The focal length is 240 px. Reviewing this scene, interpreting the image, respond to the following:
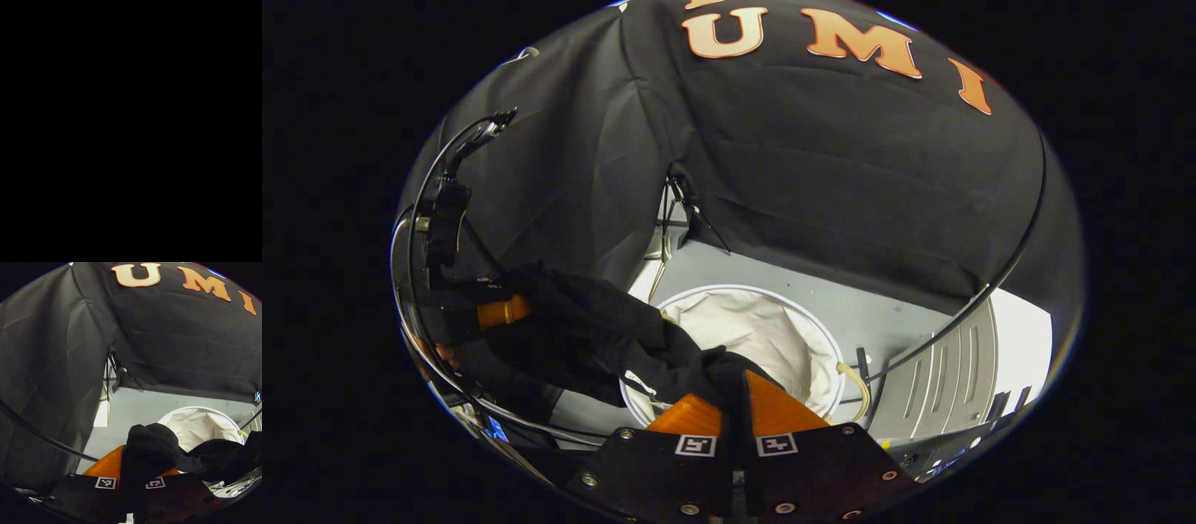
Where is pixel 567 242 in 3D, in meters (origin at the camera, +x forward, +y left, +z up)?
(0.746, 0.636, 0.108)

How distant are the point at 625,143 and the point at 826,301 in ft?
3.64

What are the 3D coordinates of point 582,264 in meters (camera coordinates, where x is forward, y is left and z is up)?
(0.823, 0.611, 0.016)

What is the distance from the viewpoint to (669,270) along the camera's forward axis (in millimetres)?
1156

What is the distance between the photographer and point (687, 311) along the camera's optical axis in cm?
44.6

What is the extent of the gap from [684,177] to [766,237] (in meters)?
0.48

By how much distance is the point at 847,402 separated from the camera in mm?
691

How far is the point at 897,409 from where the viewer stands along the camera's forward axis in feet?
1.50

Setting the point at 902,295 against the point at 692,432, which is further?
the point at 902,295

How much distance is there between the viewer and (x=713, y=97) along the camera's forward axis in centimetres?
65.7

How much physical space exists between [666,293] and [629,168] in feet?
2.18

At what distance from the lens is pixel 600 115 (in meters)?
0.59

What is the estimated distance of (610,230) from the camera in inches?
35.48

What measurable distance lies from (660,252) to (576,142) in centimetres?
70.8

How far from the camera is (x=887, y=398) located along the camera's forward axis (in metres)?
0.59

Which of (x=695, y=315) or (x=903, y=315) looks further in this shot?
(x=903, y=315)

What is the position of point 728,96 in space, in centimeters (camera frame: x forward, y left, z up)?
(63.2, 0.8, 70.4)

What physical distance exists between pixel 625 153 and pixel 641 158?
0.239 ft

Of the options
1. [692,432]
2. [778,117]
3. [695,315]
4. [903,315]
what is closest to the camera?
[692,432]

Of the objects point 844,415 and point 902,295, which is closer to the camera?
point 844,415

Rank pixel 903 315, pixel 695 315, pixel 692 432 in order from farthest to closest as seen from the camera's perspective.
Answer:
1. pixel 903 315
2. pixel 695 315
3. pixel 692 432

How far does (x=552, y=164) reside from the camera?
59.4 centimetres

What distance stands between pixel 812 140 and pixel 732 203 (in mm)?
459
